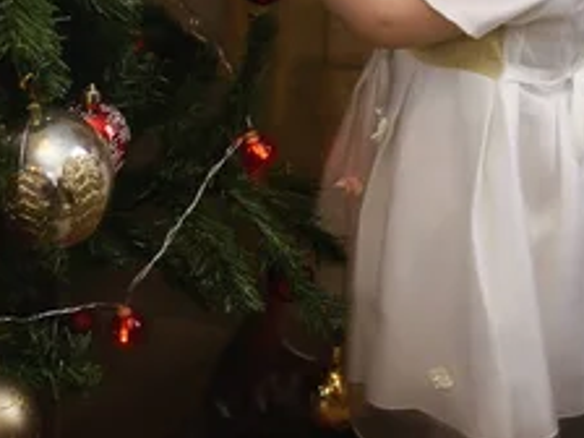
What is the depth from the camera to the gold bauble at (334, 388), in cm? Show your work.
Edges: (334, 348), (344, 428)
True size across the line of sight ~ 8.0 cm
Size in pixels = sqrt((344 - 334)**2 + (428 - 348)**2) = 81 px
Focal length ~ 1870 px
Depth = focal length * true size / size in pixels = 1870 * 8.0 / 81 = 184.7 cm
